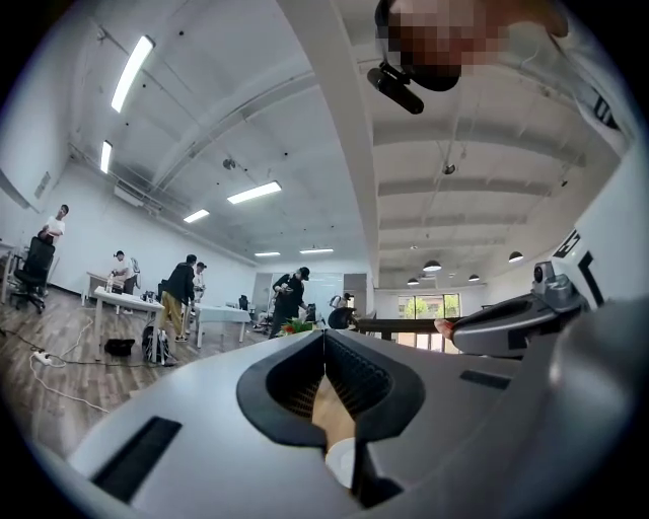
* **closer to viewer the spot at pixel (x=418, y=294) vs the spot at pixel (x=195, y=186):** The spot at pixel (x=195, y=186)
* **depth at the spot at pixel (x=293, y=159):** 2.72 m
* **estimated depth of the spot at pixel (x=465, y=285):** 5.66 m
